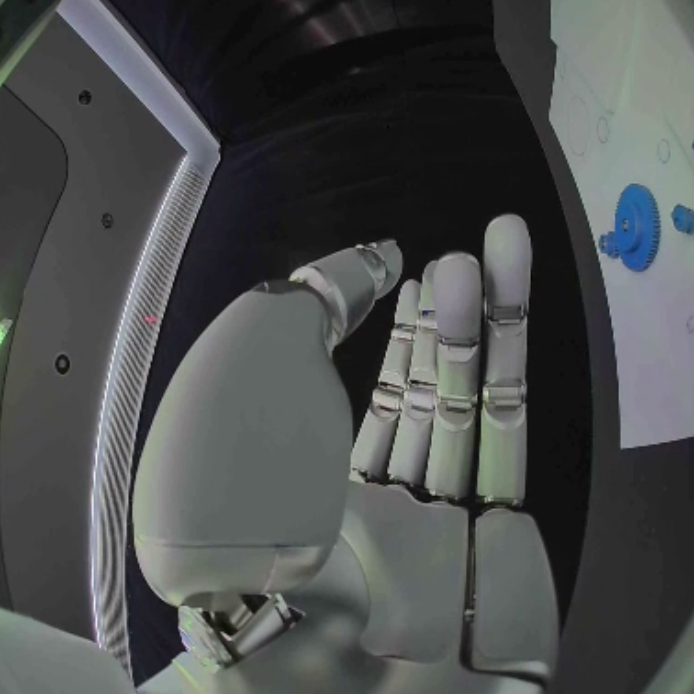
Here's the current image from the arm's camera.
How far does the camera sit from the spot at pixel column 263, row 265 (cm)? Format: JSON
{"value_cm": 100.9}
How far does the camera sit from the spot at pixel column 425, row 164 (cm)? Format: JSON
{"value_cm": 81.1}
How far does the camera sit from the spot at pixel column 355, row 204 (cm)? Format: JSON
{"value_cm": 89.0}
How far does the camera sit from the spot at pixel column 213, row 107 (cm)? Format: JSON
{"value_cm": 136.9}
